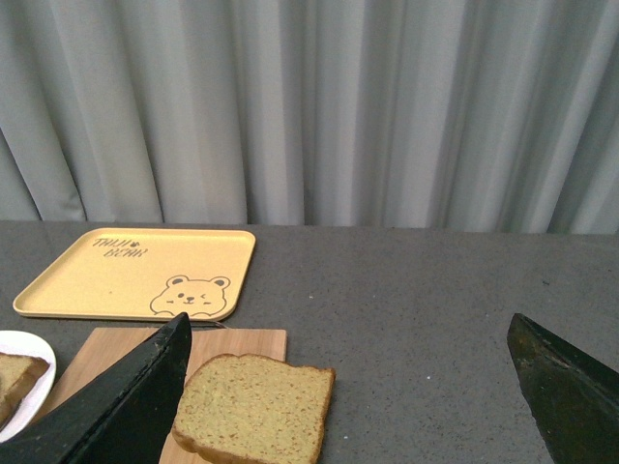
With respect to the gripper tips, the lateral displacement of the slice @ (250, 408) is 6.5 cm left.
The remaining forward travel before the fingers are even with the slice @ (250, 408) is 15.5 cm.
